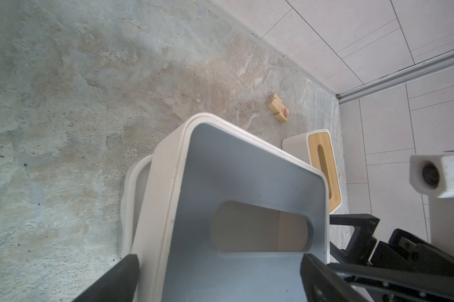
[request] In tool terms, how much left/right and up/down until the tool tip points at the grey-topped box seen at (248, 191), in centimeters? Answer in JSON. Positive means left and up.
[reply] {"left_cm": -1.9, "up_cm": 1.6}
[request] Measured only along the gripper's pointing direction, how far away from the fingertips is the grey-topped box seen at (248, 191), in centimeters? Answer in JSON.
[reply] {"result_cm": 3.7}
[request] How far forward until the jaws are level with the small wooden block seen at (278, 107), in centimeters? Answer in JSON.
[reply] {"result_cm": 33.1}
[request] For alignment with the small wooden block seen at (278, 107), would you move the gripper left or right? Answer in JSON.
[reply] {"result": "right"}
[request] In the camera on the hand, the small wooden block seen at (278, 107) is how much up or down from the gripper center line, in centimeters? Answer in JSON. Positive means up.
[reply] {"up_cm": 1.7}
